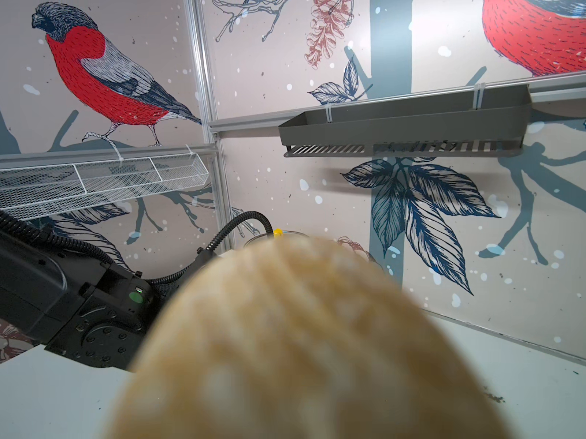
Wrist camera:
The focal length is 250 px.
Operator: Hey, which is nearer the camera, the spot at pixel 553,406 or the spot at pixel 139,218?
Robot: The spot at pixel 553,406.
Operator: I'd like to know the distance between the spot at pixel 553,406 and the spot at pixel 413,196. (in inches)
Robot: 14.7 in.
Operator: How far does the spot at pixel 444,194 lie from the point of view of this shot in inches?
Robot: 19.9 in.
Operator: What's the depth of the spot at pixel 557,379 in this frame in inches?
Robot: 15.0 in.
